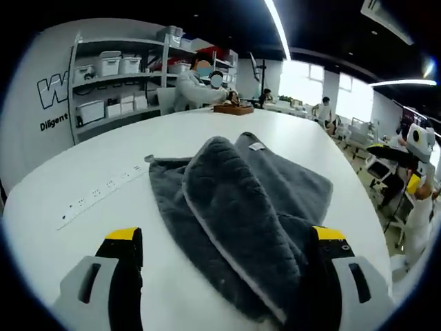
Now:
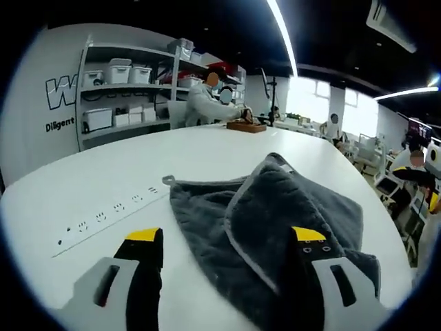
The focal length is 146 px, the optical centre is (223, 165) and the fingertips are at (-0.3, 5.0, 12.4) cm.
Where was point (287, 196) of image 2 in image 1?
[228, 163]
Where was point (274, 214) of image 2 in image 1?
[219, 178]
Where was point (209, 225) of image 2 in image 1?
[176, 191]
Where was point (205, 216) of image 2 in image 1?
[175, 184]
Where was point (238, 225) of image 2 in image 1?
[192, 187]
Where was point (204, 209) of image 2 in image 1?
[176, 179]
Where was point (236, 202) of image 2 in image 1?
[190, 168]
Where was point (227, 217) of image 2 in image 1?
[184, 180]
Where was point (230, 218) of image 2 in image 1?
[186, 181]
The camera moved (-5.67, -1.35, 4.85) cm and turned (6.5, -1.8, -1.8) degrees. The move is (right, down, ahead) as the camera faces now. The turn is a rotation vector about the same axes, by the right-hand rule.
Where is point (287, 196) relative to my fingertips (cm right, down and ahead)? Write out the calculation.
Match in image 1: (228, 163)
Lens distortion: too large to triangulate
Estimated depth ≈ 14.4 cm
Right of the camera ≈ 6.9 cm
Down from the camera ≈ 3.4 cm
From the fingertips = (right, down, depth) − fingertips = (6.9, 3.4, 14.4) − (-0.3, 5.0, 12.4) = (7.2, -1.6, 2.0) cm
Would the fingertips close on that exact spot? no
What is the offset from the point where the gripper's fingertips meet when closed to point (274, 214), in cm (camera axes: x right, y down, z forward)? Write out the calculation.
Match in image 1: (219, 178)
Lens distortion: too large to triangulate
Estimated depth ≈ 14.1 cm
Right of the camera ≈ 5.4 cm
Down from the camera ≈ 5.1 cm
From the fingertips = (right, down, depth) − fingertips = (5.4, 5.1, 14.1) − (-0.3, 5.0, 12.4) = (5.7, 0.1, 1.7) cm
Would the fingertips close on that exact spot? no
